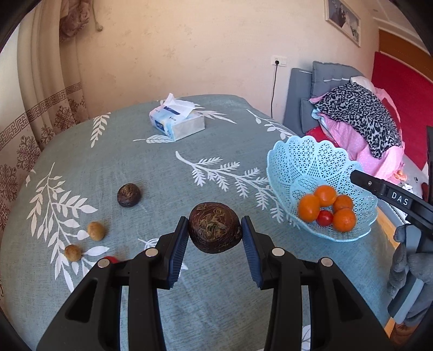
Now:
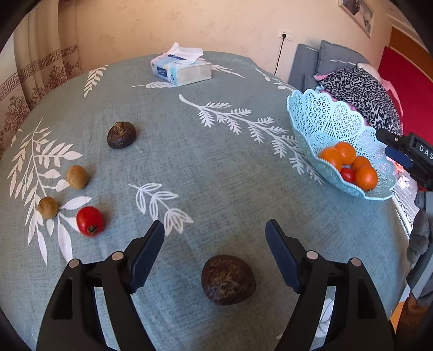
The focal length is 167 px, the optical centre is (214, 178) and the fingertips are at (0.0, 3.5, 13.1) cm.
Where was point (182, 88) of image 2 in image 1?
[178, 143]
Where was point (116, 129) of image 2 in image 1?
[124, 192]
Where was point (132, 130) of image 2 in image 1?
[137, 192]
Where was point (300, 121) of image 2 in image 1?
[283, 170]
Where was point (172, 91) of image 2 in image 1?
[170, 147]
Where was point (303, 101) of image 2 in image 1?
[286, 149]
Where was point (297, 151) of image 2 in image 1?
[278, 201]
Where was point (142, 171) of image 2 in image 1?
[148, 228]
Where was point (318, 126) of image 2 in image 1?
[302, 170]
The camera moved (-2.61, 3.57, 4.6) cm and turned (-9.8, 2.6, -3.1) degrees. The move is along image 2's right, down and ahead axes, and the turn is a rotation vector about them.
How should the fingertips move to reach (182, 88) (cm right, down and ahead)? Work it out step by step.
Same point in image 1: (178, 143)
Lens distortion: too large to triangulate
Depth: about 28.7 cm
Right of the camera: about -6.3 cm
Down from the camera: about -17.4 cm
From the fingertips = (right, down, depth) - fingertips = (-6.3, -17.4, 28.7) - (0.0, 3.5, 13.1) = (-6.3, -20.9, 15.6) cm
Between the fingers? no
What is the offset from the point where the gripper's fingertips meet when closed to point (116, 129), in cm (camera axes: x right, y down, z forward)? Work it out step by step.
Same point in image 1: (124, 192)
Lens distortion: too large to triangulate
Depth: about 17.7 cm
Right of the camera: about -12.3 cm
Down from the camera: about -6.1 cm
From the fingertips = (right, down, depth) - fingertips = (-12.3, -6.1, 17.7) - (0.0, 3.5, 13.1) = (-12.3, -9.6, 4.6) cm
Between the fingers? no
